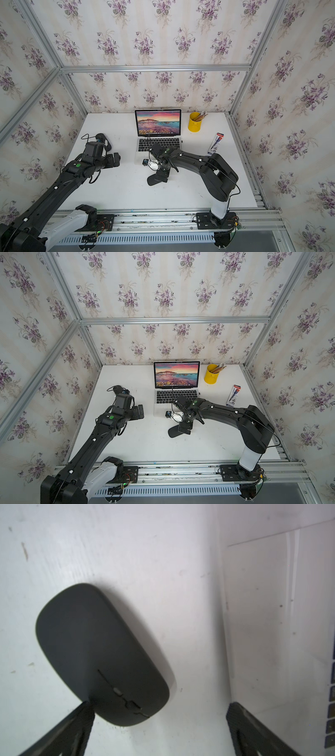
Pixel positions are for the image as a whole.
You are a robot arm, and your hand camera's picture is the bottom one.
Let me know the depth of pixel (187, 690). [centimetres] The depth of pixel (187, 690) is 12.9 centimetres.
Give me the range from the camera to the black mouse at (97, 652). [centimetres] The black mouse at (97, 652) sits 8.6 centimetres from the camera.
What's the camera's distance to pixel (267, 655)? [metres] The z-distance from the camera to pixel (267, 655) is 0.129 metres.
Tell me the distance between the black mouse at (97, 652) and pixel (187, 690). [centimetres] As the crow flies, the black mouse at (97, 652) to pixel (187, 690) is 8.4 centimetres.
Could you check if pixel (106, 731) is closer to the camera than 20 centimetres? Yes.
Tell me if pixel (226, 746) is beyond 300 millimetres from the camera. No.
